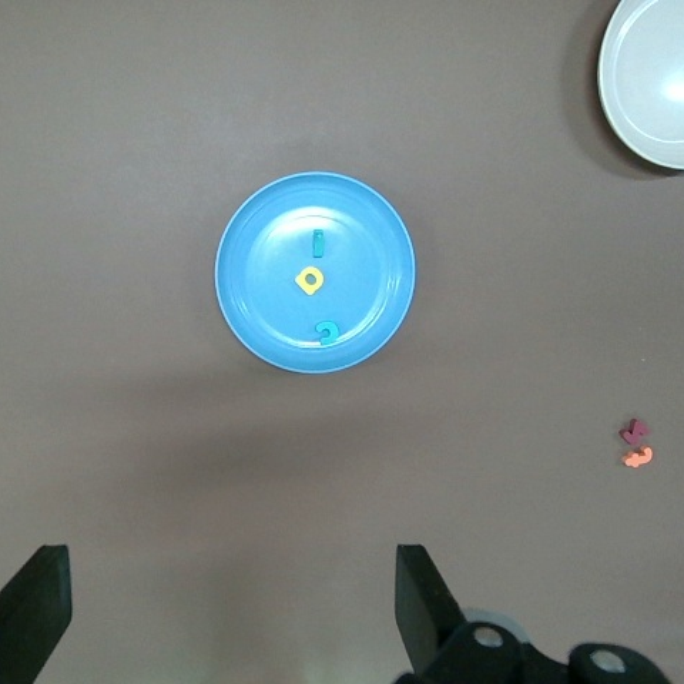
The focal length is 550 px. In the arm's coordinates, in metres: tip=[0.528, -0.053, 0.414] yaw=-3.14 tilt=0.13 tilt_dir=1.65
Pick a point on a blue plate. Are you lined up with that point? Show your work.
Blue plate: pixel (317, 264)
Spot straight below the gripper: (255, 322)
Offset right in the picture ≈ 0.064 m
Offset up in the picture ≈ 0.057 m
Picture right, in the arm's axes = (cos(yaw), sin(yaw)) = (cos(-3.14), sin(-3.14)) = (-1.000, -0.002)
Picture up, in the arm's axes = (-sin(yaw), cos(yaw)) = (0.002, -1.000)
Move = offset right × picture right + offset up × picture up = 0.064 × (-1.000, -0.002) + 0.057 × (0.002, -1.000) = (-0.064, -0.057) m
Target = tip + move = (0.528, -0.053) + (-0.064, -0.057) = (0.464, -0.110) m
Distance to move = √((-0.064)² + (-0.057)²) = 0.086 m
Lined up (within 0.02 m)? 0.086 ≥ 0.02, so no
